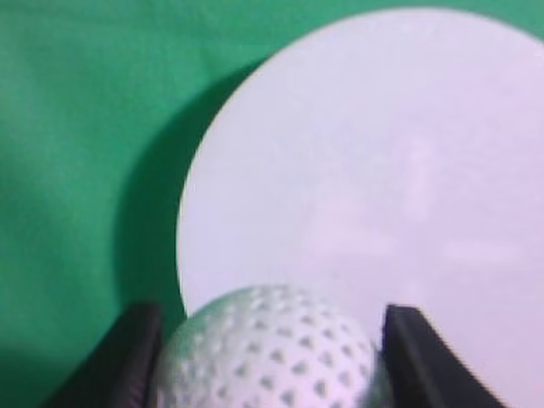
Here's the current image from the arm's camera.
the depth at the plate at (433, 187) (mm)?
176 mm from the camera.
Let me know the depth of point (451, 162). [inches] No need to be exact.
The camera is 7 in from point (451, 162).
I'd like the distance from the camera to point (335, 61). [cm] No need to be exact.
Looks like 18 cm.
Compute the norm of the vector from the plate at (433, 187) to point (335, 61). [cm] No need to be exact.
Straight line: 4 cm.
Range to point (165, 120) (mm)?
Its depth is about 193 mm.
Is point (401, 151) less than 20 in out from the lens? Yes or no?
Yes
